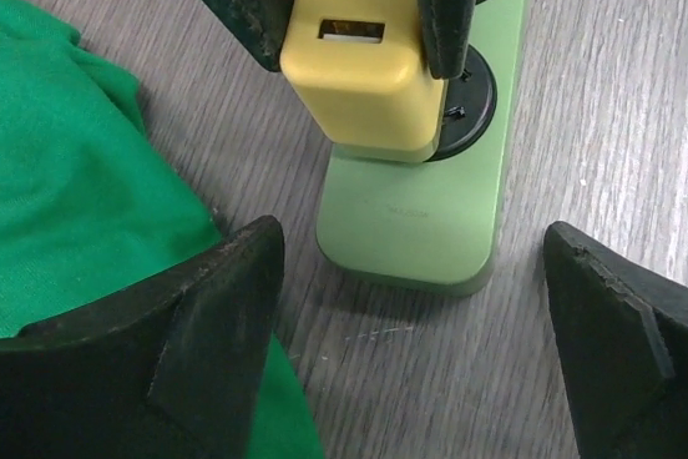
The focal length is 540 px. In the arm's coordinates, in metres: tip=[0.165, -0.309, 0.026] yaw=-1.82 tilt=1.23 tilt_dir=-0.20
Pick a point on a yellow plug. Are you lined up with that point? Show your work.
Yellow plug: pixel (369, 91)
Going straight down, the gripper lands at: (413, 231)
Gap right in the image ≈ 0.001 m
Gap up in the image ≈ 0.012 m
Image right, in the arm's axes = (cos(yaw), sin(yaw)) = (cos(-1.82), sin(-1.82)) = (-0.247, -0.969)
Image up, in the arm's axes = (-sin(yaw), cos(yaw)) = (0.969, -0.247)
Move = gap right * image right + gap up * image up = 0.001 * (-0.247, -0.969) + 0.012 * (0.969, -0.247) = (0.011, -0.004) m
New position = tip + move = (0.165, -0.309) + (0.011, -0.004) = (0.176, -0.313) m
Length of the move = sqrt(0.011^2 + (-0.004)^2) = 0.012 m
Lined up (within 0.02 m)? 0.012 < 0.02, so yes
